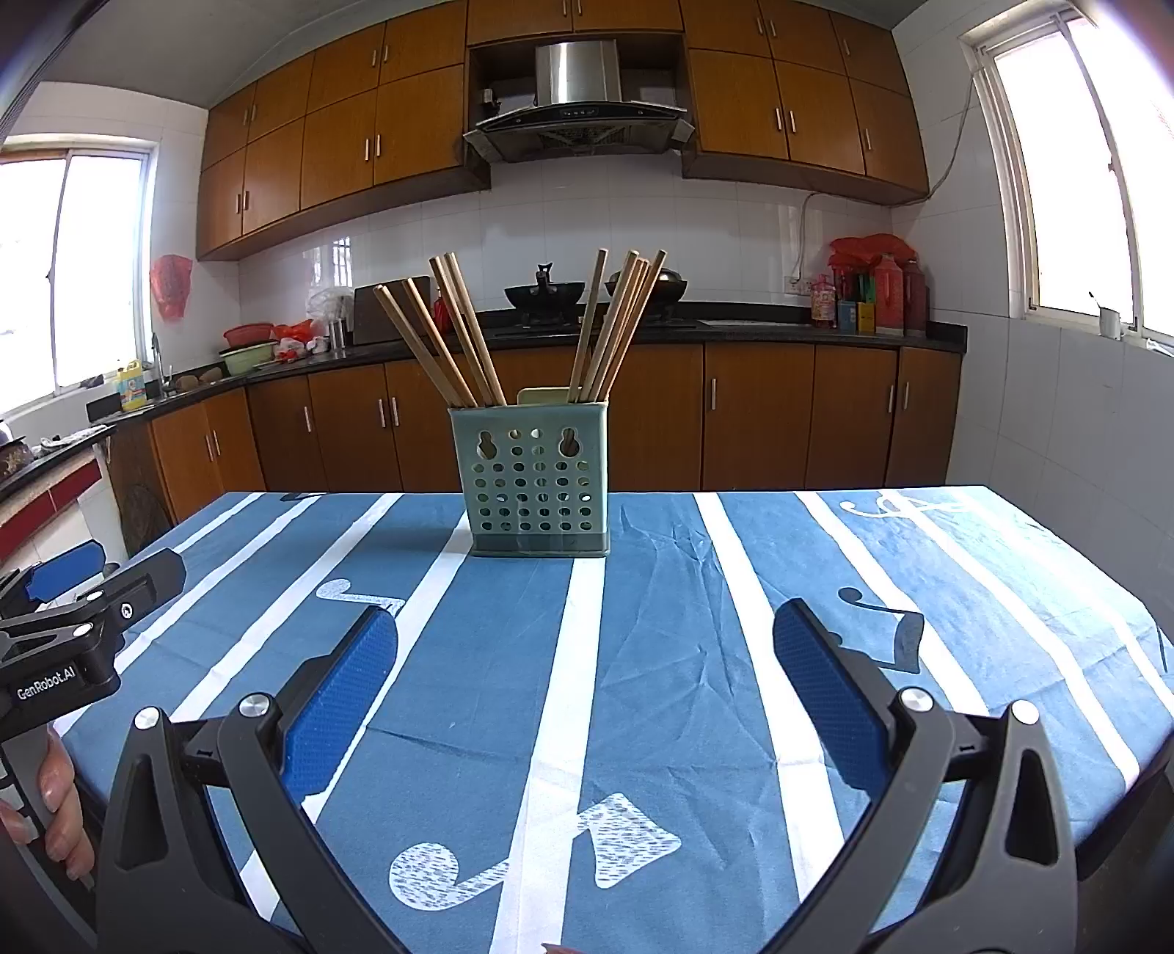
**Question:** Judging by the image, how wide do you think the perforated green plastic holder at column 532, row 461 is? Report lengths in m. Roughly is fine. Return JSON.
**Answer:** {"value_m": 0.13}

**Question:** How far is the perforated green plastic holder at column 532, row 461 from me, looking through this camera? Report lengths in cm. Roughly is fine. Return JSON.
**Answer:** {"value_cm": 38}

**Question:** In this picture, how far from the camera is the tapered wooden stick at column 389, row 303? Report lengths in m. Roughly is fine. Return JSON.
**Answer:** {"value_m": 0.30}

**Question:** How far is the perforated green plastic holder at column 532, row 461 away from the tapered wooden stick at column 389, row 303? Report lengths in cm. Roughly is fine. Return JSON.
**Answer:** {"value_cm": 18}

